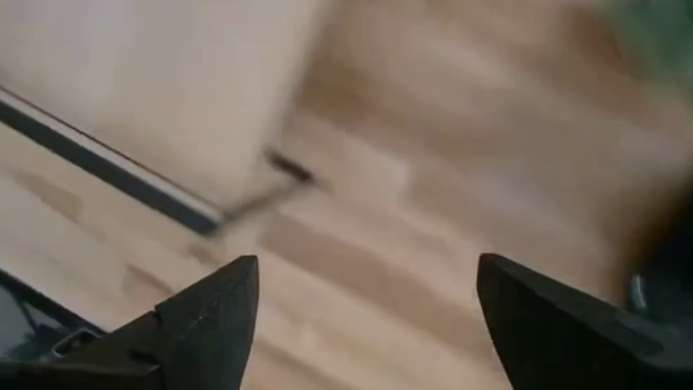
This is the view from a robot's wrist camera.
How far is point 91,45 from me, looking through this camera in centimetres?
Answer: 24.2
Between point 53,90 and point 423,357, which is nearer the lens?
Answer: point 53,90
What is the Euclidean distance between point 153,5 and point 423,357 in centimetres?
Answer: 34.3
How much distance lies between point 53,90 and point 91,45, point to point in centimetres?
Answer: 3.9
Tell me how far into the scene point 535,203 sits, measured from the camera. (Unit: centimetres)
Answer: 34.4
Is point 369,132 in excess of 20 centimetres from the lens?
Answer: Yes.
